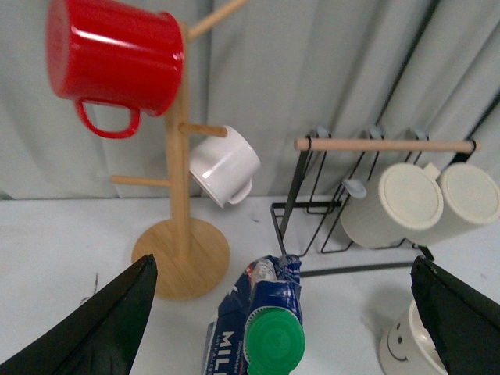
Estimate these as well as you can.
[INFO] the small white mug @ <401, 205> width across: 7 cm
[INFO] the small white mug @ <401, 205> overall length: 11 cm
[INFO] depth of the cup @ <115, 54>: 19 cm
